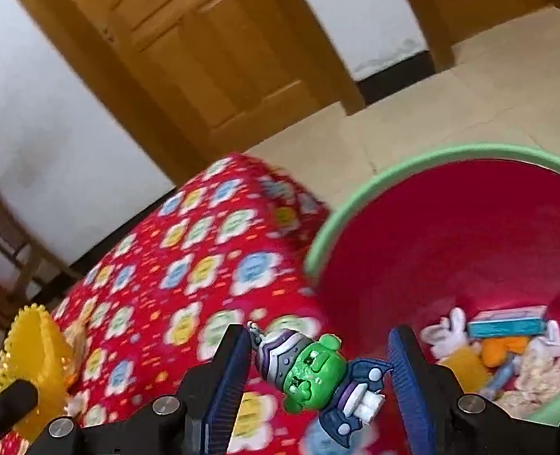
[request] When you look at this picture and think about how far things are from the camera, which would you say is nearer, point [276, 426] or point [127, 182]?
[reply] Point [276, 426].
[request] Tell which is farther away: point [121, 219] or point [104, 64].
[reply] Point [121, 219].
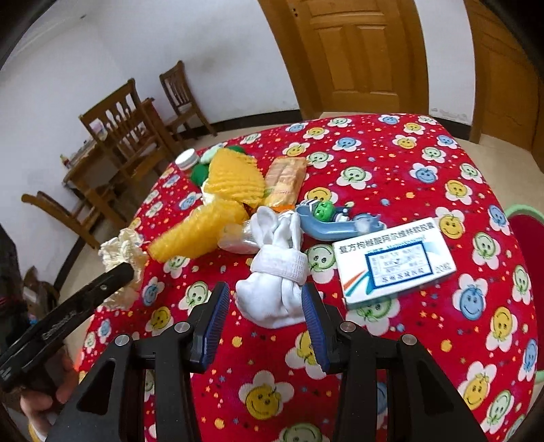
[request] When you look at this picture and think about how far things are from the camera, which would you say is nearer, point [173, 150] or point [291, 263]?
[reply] Point [291, 263].
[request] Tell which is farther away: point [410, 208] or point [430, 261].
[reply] Point [410, 208].
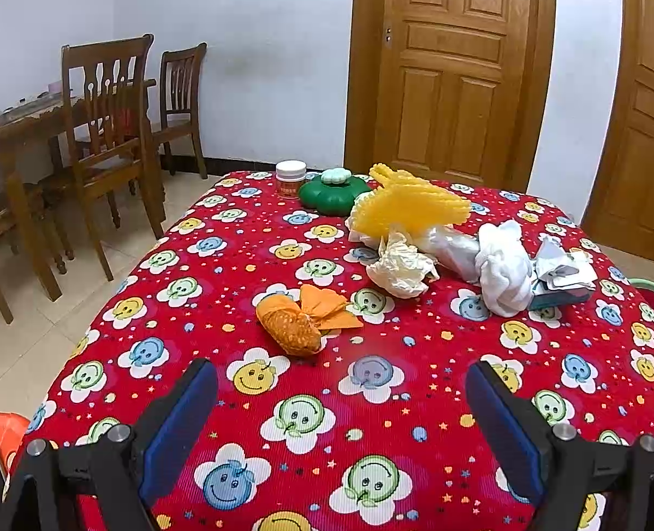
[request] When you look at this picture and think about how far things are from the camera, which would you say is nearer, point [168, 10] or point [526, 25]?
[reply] Point [526, 25].
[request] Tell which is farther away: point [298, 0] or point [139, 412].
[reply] Point [298, 0].
